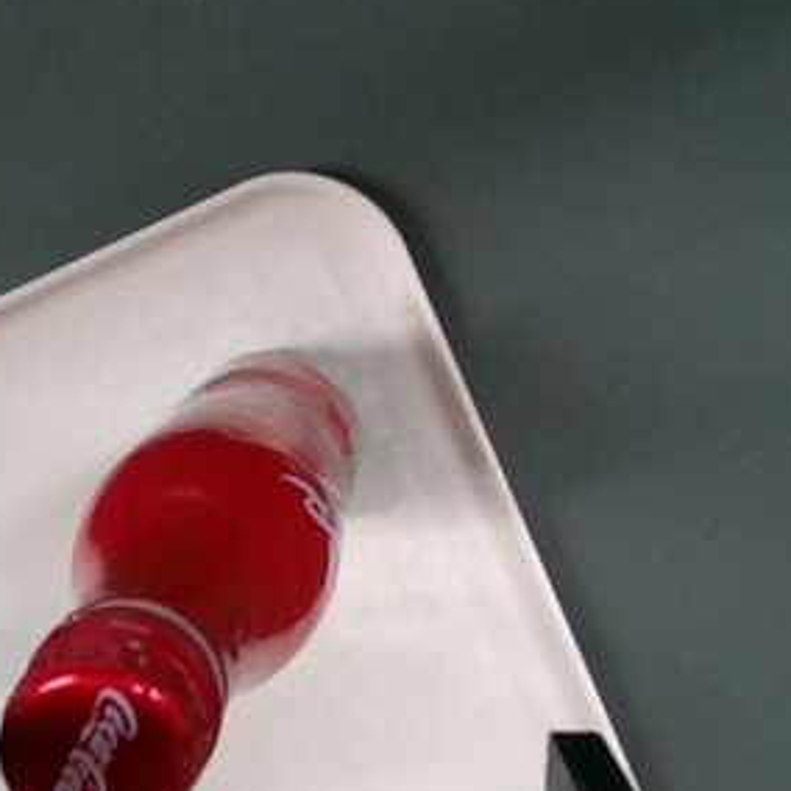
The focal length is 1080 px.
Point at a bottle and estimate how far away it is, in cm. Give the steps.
Position in the image: (207, 544)
Endpoints: (81, 522), (277, 670)
Size in the image = sqrt((277 - 81)^2 + (670 - 522)^2) = 246 px
Physical size: about 4.5 cm
Distance from the camera = focal length * physical size / size in the image = 1080 * 4.5 / 246 = 19.8 cm
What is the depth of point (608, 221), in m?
0.296
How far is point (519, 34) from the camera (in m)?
0.290
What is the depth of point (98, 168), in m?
0.303
